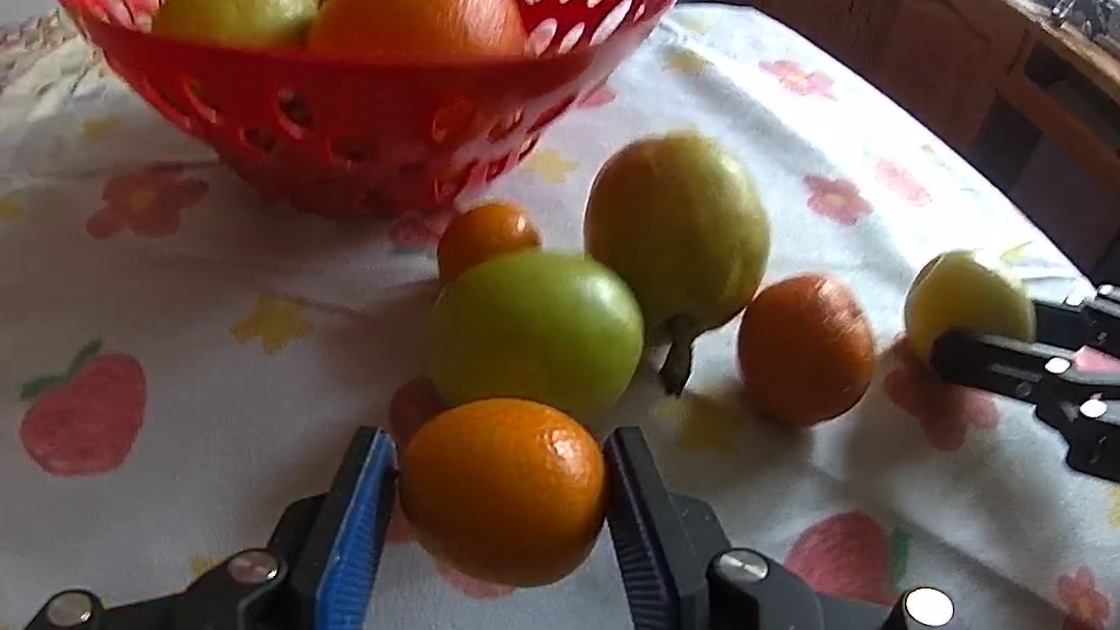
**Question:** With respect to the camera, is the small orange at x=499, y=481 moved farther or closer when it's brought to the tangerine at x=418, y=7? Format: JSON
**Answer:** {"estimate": "farther"}

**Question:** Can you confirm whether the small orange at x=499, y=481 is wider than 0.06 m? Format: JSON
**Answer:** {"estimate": false}

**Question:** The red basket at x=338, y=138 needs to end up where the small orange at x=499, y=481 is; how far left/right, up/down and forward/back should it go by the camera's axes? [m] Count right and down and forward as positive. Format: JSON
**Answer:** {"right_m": 0.044, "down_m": 0.071, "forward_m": -0.068}

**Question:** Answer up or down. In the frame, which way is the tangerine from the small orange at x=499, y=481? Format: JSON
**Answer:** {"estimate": "up"}

